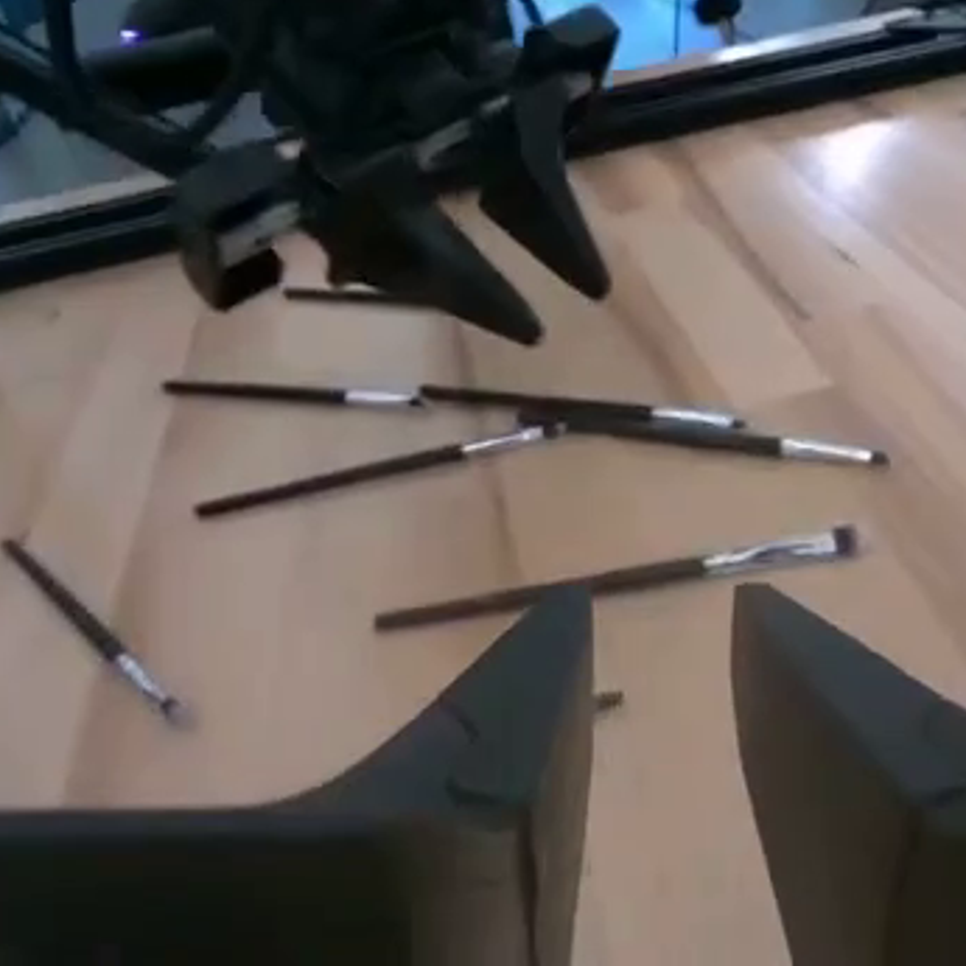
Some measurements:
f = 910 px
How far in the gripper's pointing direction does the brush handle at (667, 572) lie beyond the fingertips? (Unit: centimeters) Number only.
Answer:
15.7
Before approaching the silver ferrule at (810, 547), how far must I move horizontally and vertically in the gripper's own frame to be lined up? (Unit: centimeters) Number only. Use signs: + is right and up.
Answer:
6.0, -6.7
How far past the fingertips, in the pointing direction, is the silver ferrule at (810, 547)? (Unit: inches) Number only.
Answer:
6.3
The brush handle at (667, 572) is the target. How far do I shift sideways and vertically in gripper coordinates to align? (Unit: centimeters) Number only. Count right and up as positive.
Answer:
1.5, -7.4
